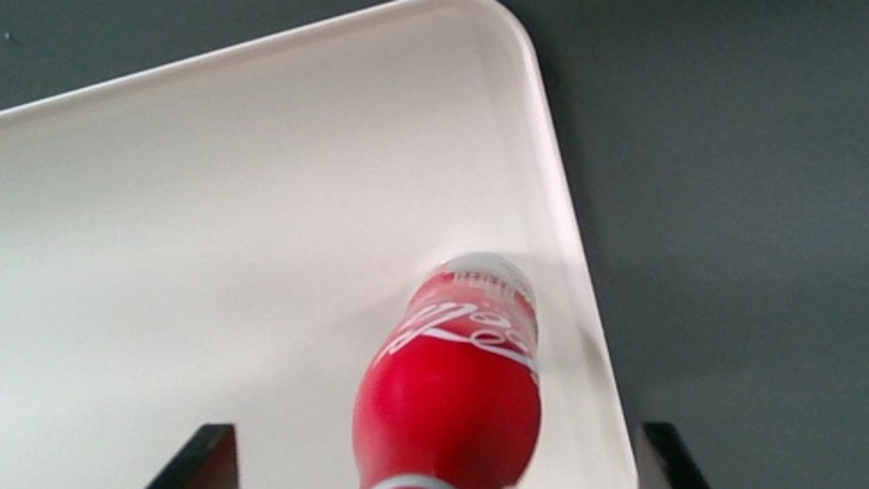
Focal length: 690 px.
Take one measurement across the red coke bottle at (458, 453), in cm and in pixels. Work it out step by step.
Physical span ≈ 4.1 cm
Edge pixels: (354, 433), (525, 467)
Span in the image = √((525 - 354)² + (467 - 433)²) = 174 px
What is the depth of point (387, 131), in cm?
28.1
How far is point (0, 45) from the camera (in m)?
0.285
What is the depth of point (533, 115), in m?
0.278
